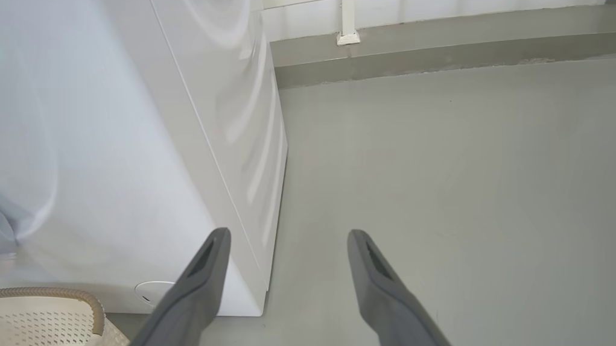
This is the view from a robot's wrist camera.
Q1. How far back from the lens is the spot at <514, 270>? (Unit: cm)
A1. 41.8 cm

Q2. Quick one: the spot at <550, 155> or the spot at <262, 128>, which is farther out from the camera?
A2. the spot at <550, 155>

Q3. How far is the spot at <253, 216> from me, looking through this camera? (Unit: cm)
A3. 37.2 cm

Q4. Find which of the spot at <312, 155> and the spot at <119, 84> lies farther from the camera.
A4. the spot at <312, 155>

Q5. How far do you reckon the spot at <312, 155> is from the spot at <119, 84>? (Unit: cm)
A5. 50.9 cm

